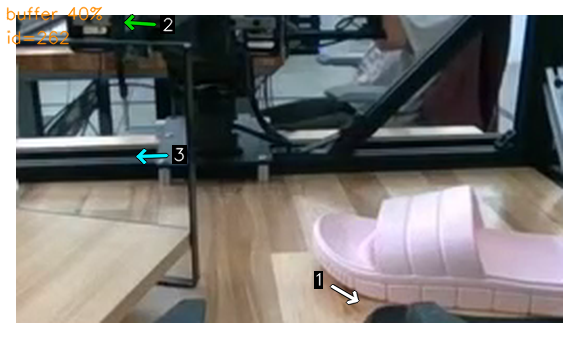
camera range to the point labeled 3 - 79 centimetres
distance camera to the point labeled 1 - 50 centimetres
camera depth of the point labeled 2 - 58 centimetres
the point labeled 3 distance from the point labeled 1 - 38 centimetres
